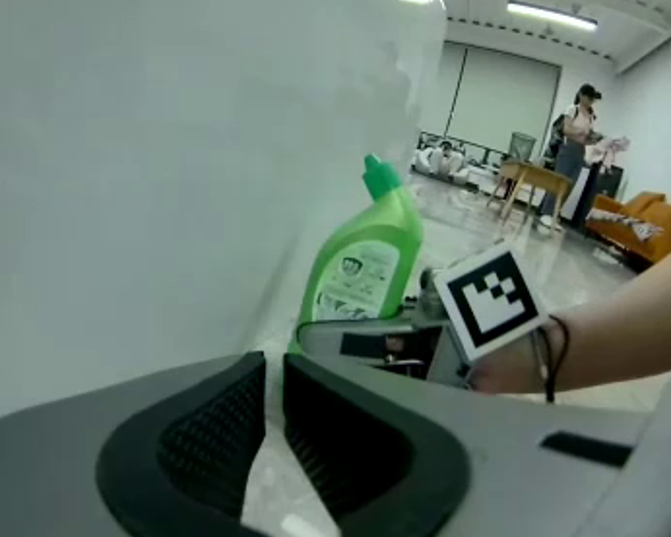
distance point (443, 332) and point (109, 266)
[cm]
Around 21.5 centimetres.
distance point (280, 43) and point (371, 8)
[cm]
Around 17.0 centimetres.
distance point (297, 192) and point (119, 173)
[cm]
Around 19.0 centimetres.
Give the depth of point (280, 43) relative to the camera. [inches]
Estimated at 6.7 inches.
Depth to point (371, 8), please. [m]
Maybe 0.252 metres.
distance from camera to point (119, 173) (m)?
It's 0.119 metres away.
